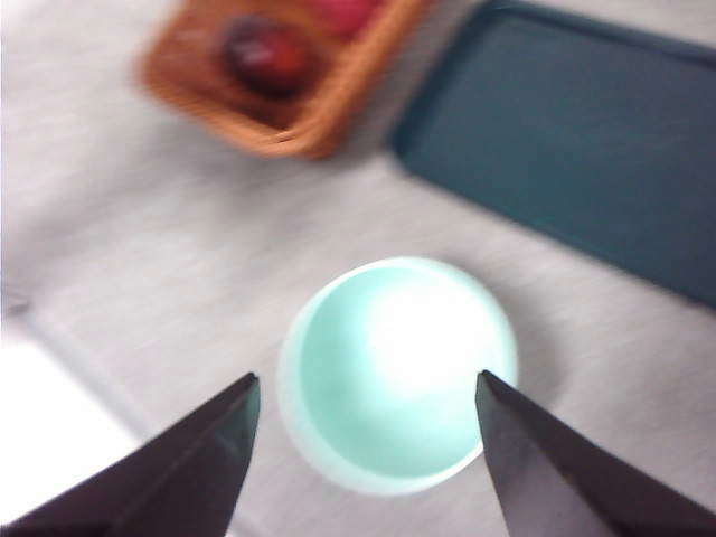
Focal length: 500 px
how far left right up down to get on the basket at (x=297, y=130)
(Unit: centimetres) Leave out the unit. Positive means right and down.
[-4.6, -3.7]
Report the horizontal and vertical correction that brings the gripper in line with the plum. (Unit: centimetres) Leave out the unit. Positive means right and down.
[-7.4, -8.1]
Work out how far left or right the bowl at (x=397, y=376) is from the claw. (Unit: centimetres) Leave out the unit. Use signs: + is right.
1.8
Along the approach direction, how far must the gripper still advance to reach the bowl, in centimetres? Leave out the unit.
16.1
Would a 10 cm advance of the TCP along its approach vector fall short of the plum?
yes
